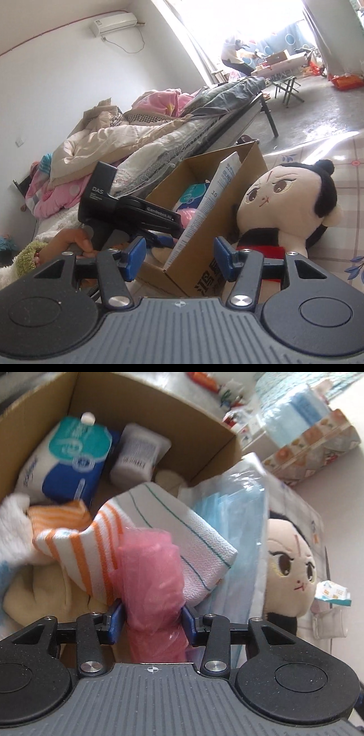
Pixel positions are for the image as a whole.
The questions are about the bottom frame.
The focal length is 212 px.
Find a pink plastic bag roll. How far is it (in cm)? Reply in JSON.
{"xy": [153, 579], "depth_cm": 12.2}
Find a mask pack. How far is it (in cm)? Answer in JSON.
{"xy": [237, 529], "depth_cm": 16.3}
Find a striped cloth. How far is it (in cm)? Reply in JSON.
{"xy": [163, 514], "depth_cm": 15.7}
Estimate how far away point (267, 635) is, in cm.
8.1
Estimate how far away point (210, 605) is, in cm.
15.6
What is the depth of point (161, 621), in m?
0.124
